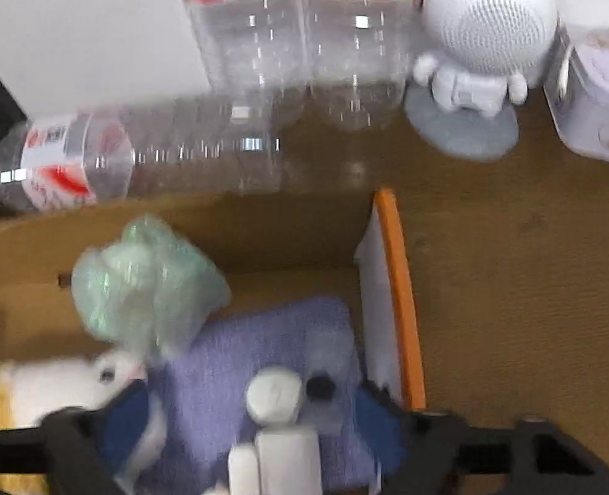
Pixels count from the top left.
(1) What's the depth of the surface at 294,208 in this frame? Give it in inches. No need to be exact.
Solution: 8 in
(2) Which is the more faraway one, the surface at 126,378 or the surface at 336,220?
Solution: the surface at 336,220
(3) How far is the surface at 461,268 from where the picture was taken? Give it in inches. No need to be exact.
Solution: 10 in
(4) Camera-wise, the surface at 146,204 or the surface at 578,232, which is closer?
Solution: the surface at 146,204
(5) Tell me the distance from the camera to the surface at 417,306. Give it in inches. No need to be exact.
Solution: 9 in
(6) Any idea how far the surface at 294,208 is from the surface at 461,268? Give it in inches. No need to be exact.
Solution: 4 in
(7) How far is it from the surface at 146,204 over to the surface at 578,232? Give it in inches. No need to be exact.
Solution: 10 in
